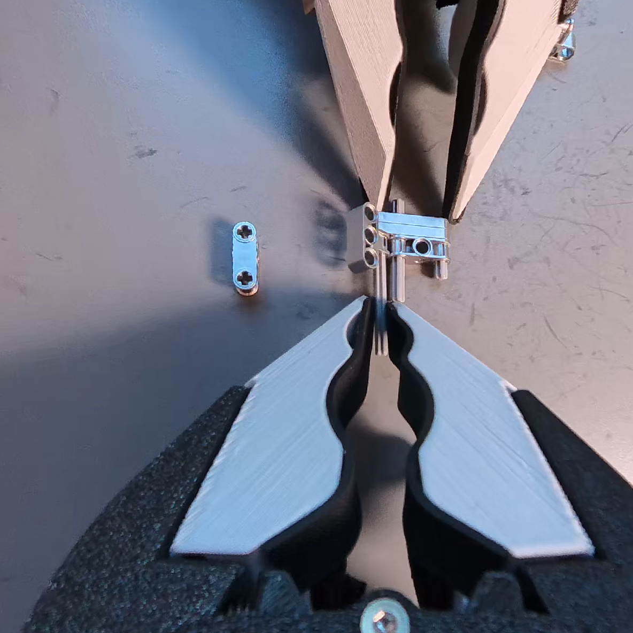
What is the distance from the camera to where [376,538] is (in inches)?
5.27

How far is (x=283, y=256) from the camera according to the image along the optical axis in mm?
158

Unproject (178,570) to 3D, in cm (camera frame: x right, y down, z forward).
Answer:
(-1.9, 3.7, 6.3)

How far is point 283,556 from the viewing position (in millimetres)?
63

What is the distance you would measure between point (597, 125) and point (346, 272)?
135 mm

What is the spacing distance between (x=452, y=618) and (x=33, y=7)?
0.223m

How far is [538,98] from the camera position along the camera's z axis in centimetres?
18.2

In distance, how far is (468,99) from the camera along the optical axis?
0.138 metres

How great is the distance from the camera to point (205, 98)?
17.3cm

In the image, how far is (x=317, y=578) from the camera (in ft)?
0.235

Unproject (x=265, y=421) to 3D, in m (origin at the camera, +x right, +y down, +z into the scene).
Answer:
(-0.009, 0.022, 0.089)

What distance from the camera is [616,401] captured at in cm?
14.8

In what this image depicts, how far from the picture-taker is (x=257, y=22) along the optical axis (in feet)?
0.599

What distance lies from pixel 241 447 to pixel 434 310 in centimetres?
9.7

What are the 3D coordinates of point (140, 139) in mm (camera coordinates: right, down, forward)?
(-58, -60, 167)
